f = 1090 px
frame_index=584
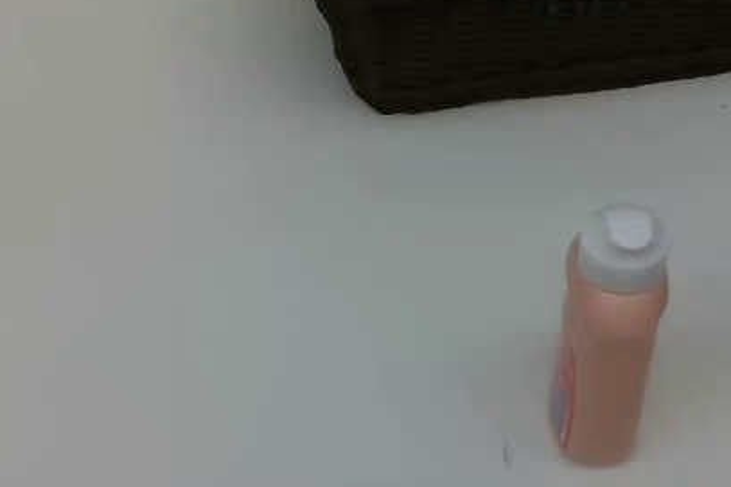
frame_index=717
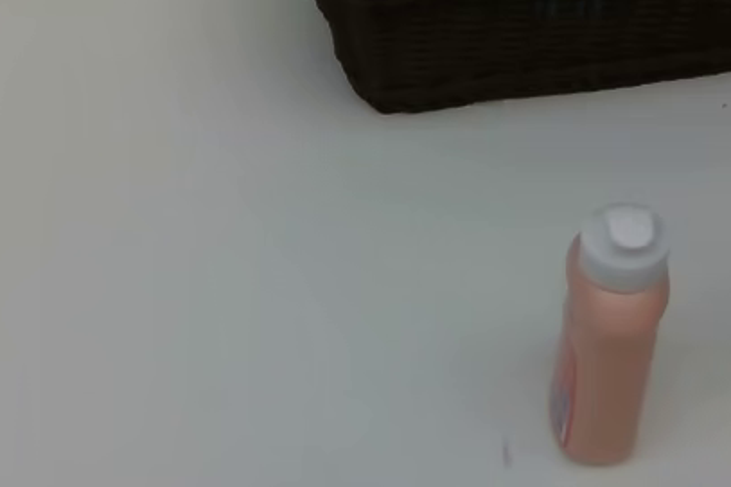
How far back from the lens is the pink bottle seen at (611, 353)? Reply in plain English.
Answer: The pink bottle seen at (611, 353) sits about 36.2 cm away.
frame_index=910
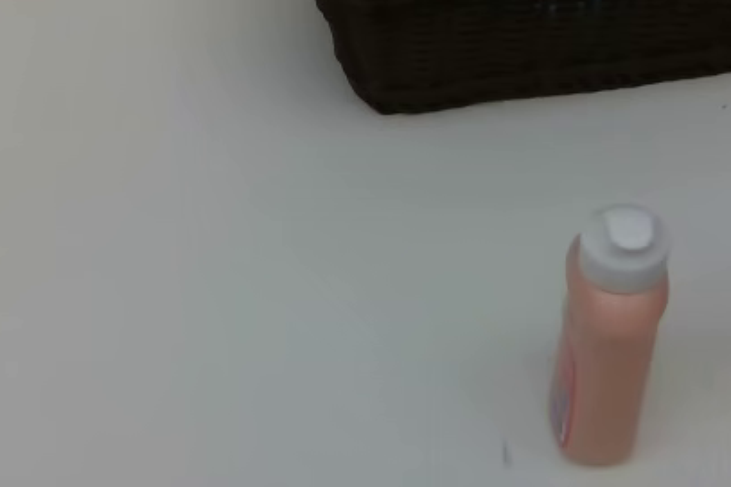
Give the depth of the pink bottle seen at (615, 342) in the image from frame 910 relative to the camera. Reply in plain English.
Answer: Depth: 35.7 cm.
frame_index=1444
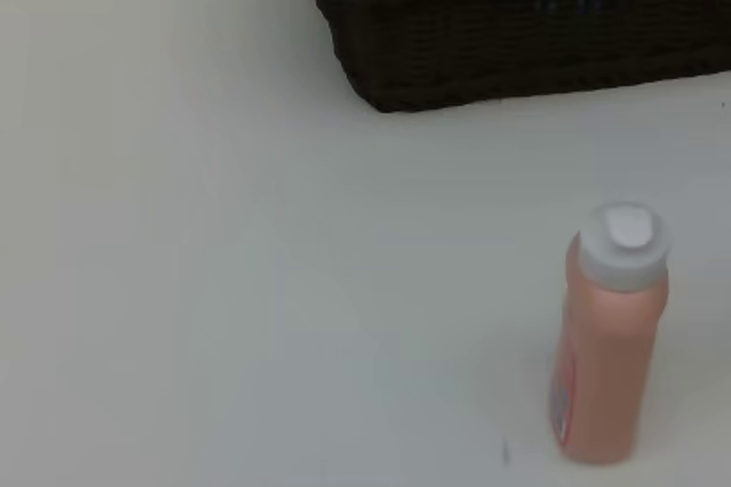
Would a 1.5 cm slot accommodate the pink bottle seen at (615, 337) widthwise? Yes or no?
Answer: No.
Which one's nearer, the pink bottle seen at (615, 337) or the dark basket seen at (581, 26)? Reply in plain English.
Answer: The pink bottle is in front.
